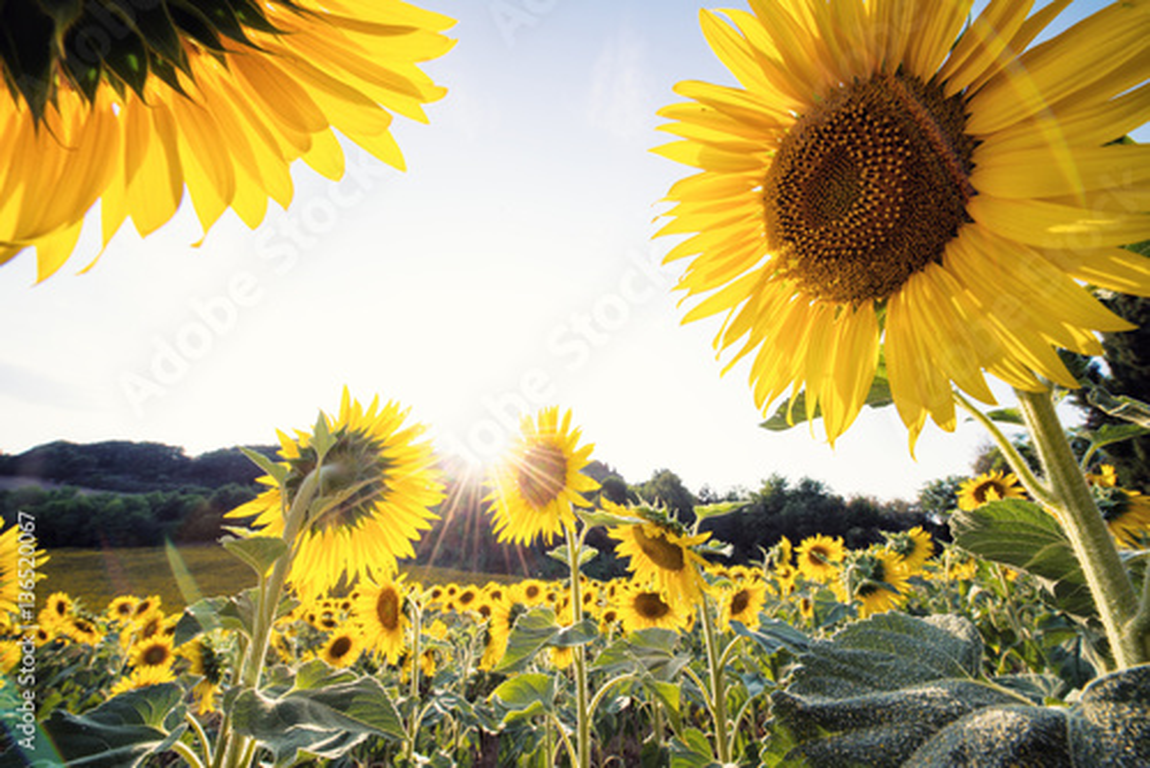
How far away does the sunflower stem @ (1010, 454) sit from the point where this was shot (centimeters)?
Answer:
approx. 40.9 cm
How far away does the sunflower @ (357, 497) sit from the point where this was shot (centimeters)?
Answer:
approx. 82.2 cm
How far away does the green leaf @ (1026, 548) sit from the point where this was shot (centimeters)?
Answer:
approx. 44.3 cm
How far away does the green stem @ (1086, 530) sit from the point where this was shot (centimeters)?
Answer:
approx. 36.1 cm
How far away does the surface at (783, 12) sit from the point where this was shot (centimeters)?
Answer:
approx. 41.4 cm
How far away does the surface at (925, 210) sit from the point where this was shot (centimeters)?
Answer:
approx. 41.9 cm
